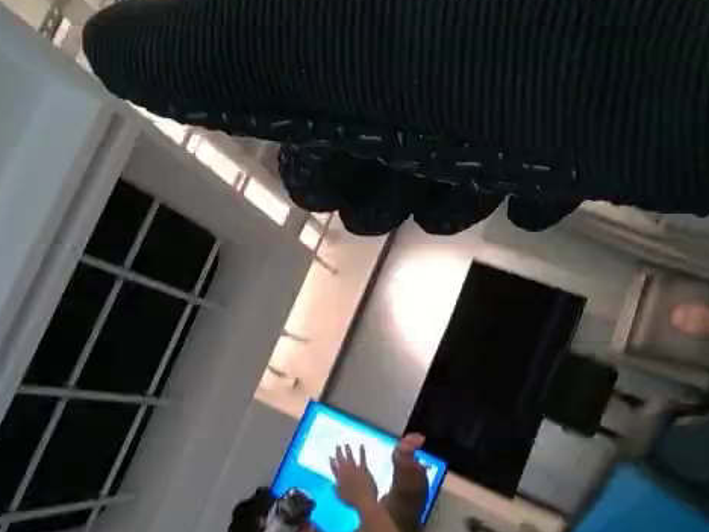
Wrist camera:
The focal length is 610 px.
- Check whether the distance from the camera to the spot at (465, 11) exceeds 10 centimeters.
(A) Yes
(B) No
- (B)
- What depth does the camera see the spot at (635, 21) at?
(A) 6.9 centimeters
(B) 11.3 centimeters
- (A)
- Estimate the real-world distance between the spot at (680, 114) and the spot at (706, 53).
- 0.7 centimeters
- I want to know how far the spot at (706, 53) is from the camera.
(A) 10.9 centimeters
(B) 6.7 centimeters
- (B)
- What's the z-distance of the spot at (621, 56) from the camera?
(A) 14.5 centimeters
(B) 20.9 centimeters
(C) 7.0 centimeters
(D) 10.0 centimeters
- (C)
